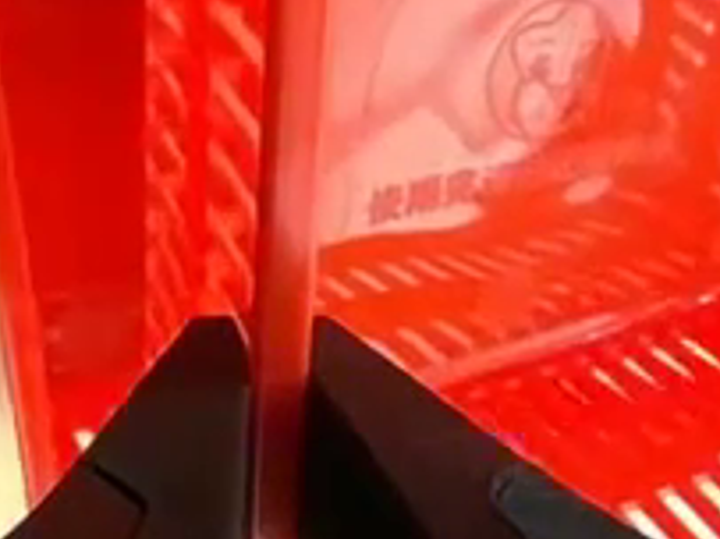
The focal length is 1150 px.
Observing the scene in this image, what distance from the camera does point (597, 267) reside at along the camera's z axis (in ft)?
0.740

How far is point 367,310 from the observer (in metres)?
0.206

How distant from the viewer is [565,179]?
0.714 feet

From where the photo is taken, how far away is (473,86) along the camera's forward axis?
20.3cm

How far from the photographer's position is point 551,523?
0.072 metres

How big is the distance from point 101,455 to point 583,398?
14.6cm

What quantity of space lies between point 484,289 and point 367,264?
0.94 inches

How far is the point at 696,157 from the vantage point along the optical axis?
0.227 metres

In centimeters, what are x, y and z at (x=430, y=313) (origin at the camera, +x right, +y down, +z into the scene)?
(1.2, 0.8, 21.2)

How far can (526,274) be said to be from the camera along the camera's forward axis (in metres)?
0.219

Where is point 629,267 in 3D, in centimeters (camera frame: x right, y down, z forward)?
(5.0, -0.1, 22.8)

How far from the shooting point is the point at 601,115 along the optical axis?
0.709 ft

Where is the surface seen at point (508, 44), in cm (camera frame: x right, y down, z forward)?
(2.5, -3.9, 20.4)

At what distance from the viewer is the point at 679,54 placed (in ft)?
0.716
